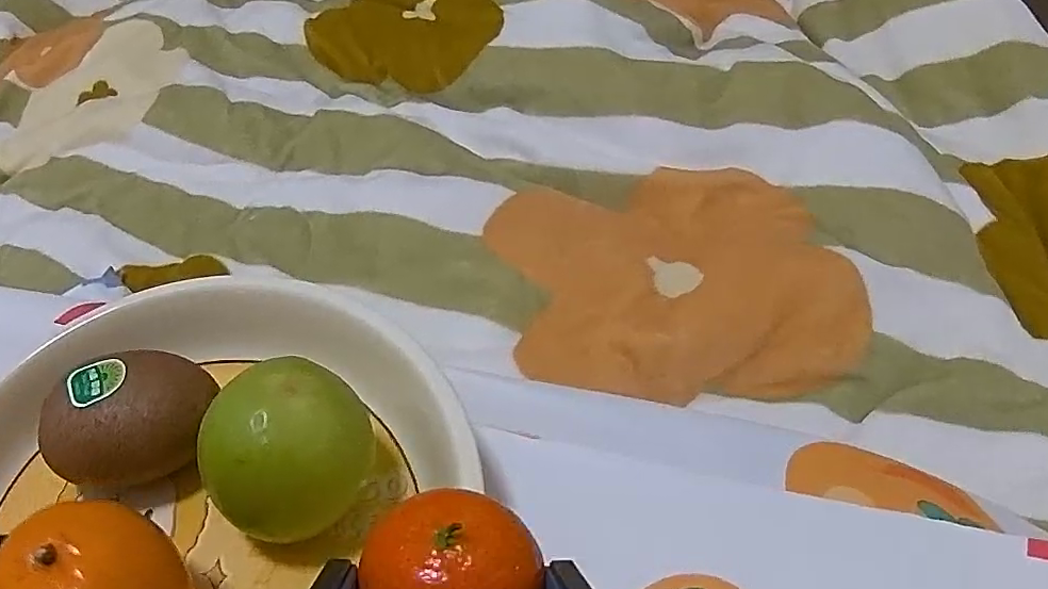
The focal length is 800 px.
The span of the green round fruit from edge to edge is 2.1 in.
